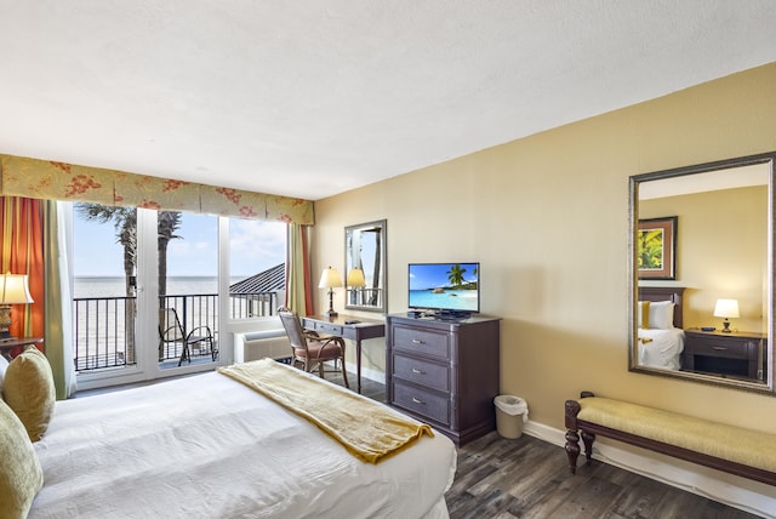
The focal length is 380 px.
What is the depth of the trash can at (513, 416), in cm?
291.2
